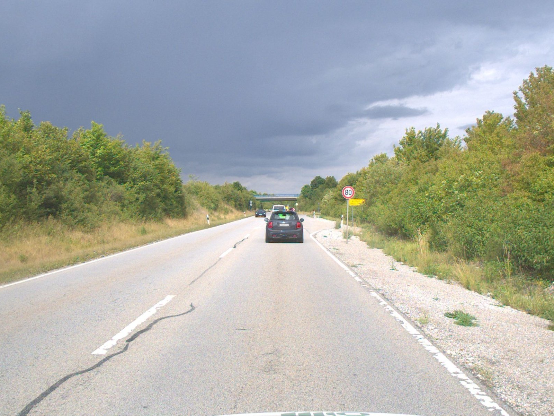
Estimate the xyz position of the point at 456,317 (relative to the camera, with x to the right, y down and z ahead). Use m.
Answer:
(2.72, 1.58, 8.38)

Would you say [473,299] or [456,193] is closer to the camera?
[473,299]

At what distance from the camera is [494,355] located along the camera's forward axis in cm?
617

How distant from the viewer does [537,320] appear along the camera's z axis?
863 centimetres

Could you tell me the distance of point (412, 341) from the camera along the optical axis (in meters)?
6.50

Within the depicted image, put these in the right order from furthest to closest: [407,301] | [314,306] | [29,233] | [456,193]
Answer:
[29,233] > [456,193] > [407,301] > [314,306]

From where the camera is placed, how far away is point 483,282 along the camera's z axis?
42.0 ft

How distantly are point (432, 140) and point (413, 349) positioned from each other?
44.4 meters

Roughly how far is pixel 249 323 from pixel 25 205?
19.6 metres

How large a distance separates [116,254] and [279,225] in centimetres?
715

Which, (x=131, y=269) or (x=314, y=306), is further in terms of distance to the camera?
(x=131, y=269)

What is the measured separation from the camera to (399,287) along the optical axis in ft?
36.9

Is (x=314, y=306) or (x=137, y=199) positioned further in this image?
(x=137, y=199)

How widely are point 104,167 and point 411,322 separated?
34.6 metres

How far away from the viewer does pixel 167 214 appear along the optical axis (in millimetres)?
50682

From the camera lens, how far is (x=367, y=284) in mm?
11279

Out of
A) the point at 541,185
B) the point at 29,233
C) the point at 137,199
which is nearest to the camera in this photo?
the point at 541,185

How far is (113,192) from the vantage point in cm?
3800

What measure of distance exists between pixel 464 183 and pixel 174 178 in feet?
120

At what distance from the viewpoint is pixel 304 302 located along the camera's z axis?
9117 mm

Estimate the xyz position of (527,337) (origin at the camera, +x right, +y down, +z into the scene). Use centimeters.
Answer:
(324, 160, 715)

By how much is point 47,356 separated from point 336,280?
7075mm

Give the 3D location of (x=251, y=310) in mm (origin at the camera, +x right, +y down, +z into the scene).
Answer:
(-382, 1465, 8401)
